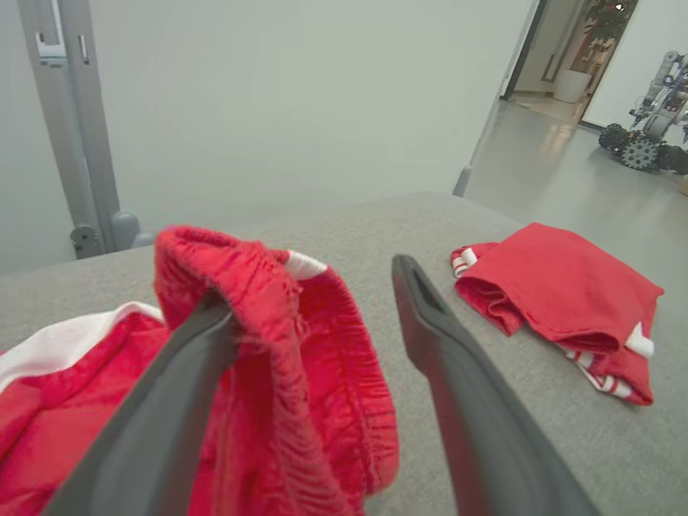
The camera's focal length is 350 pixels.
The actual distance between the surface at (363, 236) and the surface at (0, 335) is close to 10.7 inches.
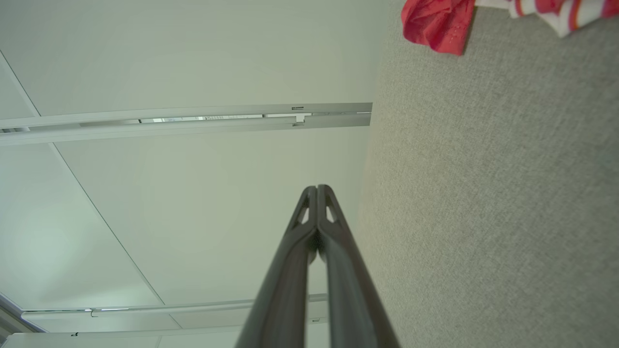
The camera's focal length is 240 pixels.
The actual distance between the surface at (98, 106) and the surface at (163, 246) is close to 20.0 inches.
